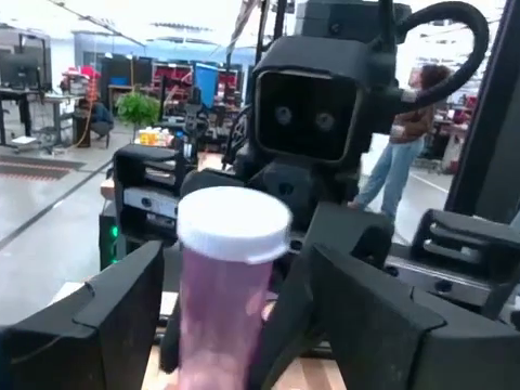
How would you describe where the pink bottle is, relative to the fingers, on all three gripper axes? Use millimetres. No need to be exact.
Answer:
4 millimetres to the left, 18 millimetres up and 13 millimetres back
